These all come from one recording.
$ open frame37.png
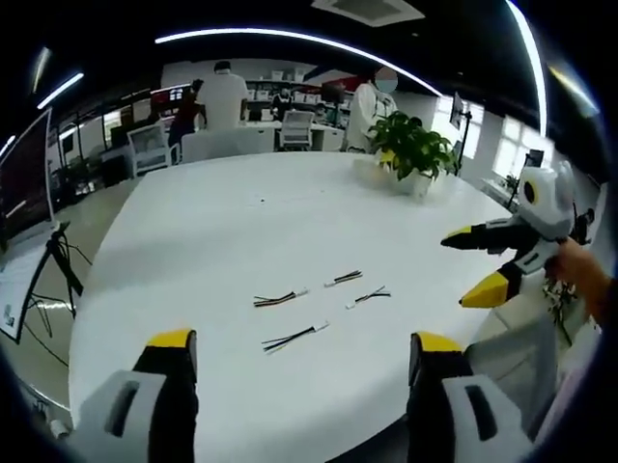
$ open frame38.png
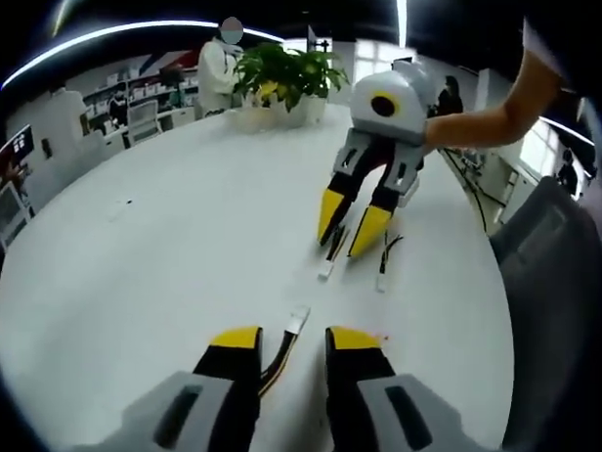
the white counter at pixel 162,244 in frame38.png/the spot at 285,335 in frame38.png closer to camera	The spot at 285,335 in frame38.png.
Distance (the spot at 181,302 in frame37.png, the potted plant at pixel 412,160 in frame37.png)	82.9cm.
